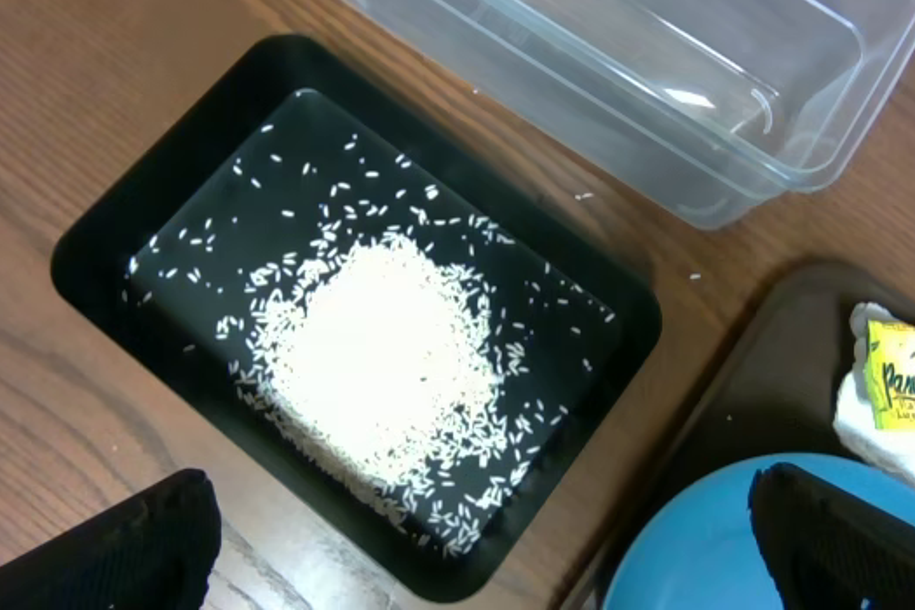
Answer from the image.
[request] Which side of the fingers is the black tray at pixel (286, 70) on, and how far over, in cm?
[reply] Probably 11.5 centimetres to the left.
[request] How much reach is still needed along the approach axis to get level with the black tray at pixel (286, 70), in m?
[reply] Around 0.285 metres to go.
